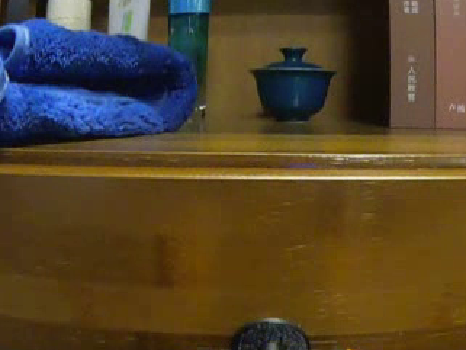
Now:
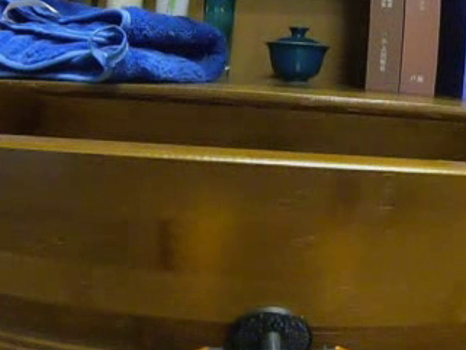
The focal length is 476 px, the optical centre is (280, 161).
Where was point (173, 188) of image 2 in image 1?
moved
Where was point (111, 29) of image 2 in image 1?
[0, 56]
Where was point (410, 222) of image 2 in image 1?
moved
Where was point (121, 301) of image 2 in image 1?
moved
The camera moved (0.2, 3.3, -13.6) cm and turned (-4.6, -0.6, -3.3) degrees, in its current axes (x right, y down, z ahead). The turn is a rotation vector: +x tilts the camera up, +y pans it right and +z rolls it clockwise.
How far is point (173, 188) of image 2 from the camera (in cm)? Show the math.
In image 1: it moved, so can't triangulate
Depth by eye ≈ 13.8 cm
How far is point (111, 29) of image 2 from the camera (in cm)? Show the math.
In image 1: (0, 56)
Lens distortion: too large to triangulate
Depth by eye ≈ 31.4 cm
